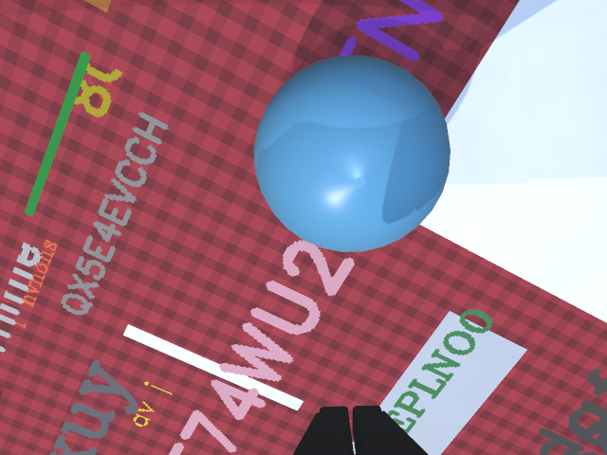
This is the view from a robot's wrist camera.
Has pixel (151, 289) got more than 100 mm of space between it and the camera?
Yep
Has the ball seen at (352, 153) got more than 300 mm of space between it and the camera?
Nope
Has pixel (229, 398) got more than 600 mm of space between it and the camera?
Nope
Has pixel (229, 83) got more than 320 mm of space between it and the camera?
Nope
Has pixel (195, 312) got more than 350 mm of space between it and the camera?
Nope
